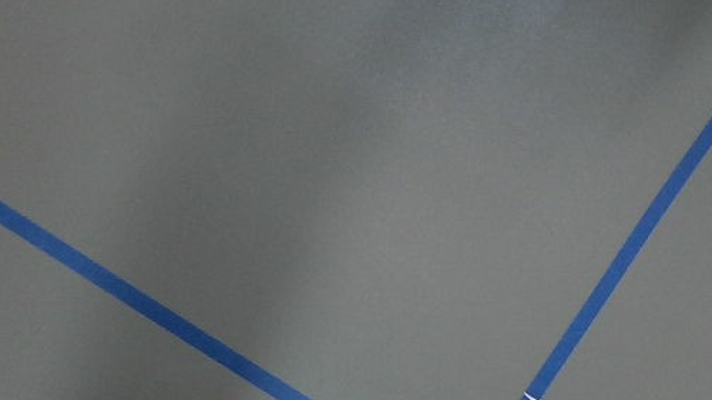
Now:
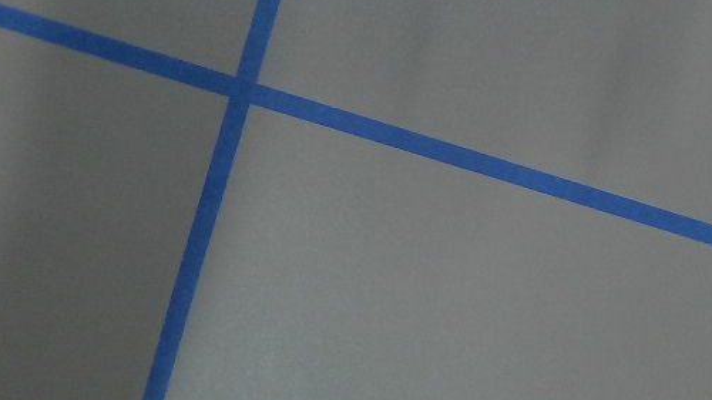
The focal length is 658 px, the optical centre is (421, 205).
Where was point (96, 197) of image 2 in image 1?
out of view
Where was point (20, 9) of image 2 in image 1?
[311, 398]
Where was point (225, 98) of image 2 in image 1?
out of view
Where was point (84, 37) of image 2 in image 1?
out of view
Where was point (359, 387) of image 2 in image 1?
out of view
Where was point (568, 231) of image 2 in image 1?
out of view
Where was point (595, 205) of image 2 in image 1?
out of view
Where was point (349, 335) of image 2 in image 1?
out of view
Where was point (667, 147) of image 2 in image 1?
out of view
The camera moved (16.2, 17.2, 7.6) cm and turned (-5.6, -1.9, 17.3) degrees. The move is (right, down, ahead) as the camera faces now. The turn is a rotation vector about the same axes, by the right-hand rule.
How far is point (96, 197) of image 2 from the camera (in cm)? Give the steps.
Match in image 1: out of view, so can't triangulate
Estimated depth: about 30.8 cm
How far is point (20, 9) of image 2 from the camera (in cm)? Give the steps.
Match in image 1: (311, 398)
Lens distortion: small
Without the rotation = (311, 398) rotated by (5.6, 1.9, -17.3) degrees = (386, 350)
Shift in x = 386 - 20 = 366 px
Pixels from centre = 386 - 421 = -35 px
Depth = (focal length * move right - pixels from centre * move ahead) / shift = (658 * 16.2 - (-35) * 7.6) / 366 = (10659.6 - (-266)) / 366 = 10925.6 / 366 = 29.9 cm
